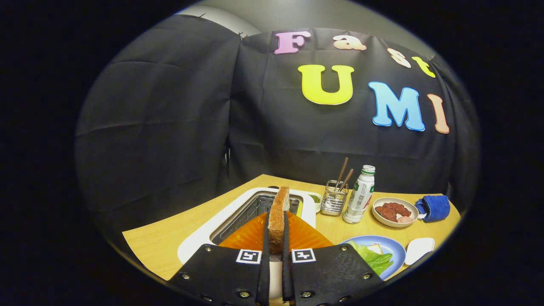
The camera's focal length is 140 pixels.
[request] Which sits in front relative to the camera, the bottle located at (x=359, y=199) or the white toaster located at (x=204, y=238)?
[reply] the white toaster
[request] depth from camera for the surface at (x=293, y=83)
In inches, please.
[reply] about 26.3 in
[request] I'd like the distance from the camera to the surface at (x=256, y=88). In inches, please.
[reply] about 29.0 in
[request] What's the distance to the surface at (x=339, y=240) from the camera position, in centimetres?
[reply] about 26.1 cm
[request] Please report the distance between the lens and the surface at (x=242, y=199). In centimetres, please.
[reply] about 20.4 cm
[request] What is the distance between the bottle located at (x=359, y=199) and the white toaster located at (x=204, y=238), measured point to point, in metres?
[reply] about 0.371 m
